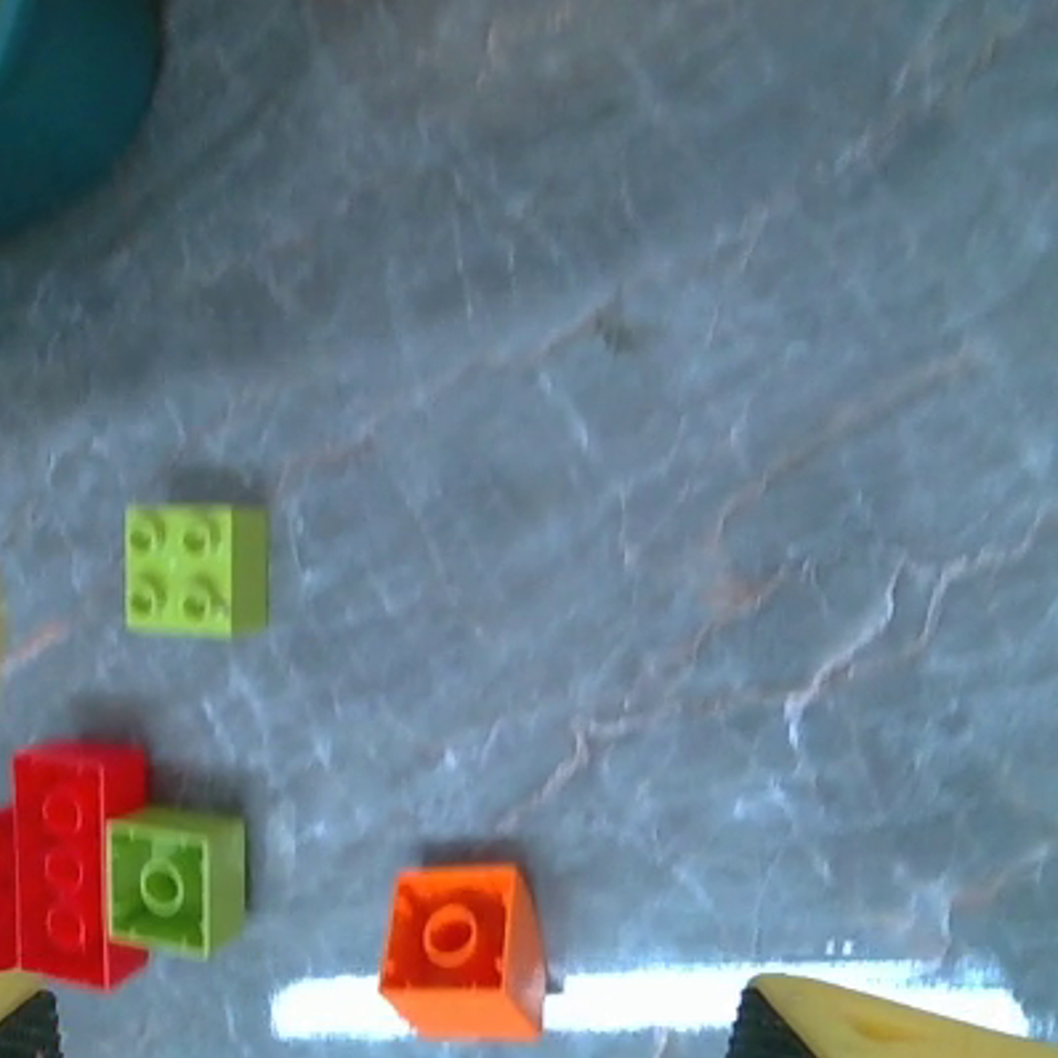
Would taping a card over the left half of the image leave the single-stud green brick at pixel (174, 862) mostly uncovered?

no

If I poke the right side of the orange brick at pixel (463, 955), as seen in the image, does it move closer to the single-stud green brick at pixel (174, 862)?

yes

